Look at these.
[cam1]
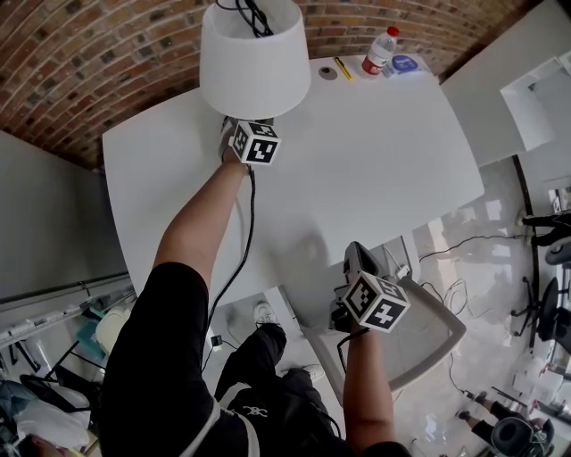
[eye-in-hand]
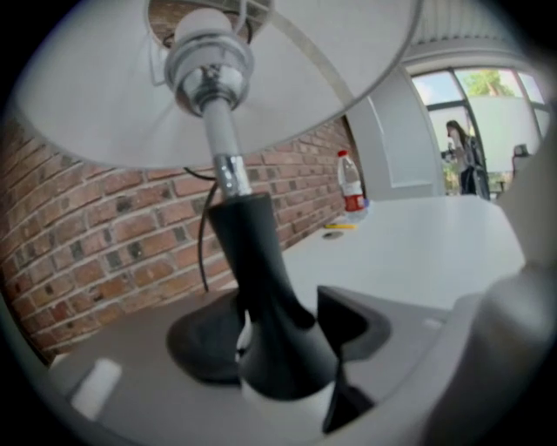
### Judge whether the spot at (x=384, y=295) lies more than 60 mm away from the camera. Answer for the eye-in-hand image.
yes

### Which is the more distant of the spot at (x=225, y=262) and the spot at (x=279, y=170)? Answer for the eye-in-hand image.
the spot at (x=279, y=170)

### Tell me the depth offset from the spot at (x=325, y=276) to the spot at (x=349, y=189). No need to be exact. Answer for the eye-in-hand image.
171 mm

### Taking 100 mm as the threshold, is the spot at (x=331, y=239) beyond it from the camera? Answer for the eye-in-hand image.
yes

